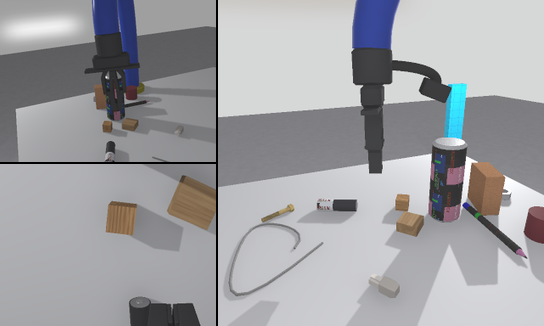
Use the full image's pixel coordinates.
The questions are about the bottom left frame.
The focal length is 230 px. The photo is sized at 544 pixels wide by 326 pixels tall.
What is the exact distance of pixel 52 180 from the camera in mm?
199

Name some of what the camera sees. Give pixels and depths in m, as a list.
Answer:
- block (194, 202): 0.172 m
- cube (121, 218): 0.179 m
- battery (139, 321): 0.209 m

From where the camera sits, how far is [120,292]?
0.225 m

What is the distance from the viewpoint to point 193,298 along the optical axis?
0.714 ft

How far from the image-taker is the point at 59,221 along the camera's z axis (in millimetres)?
210
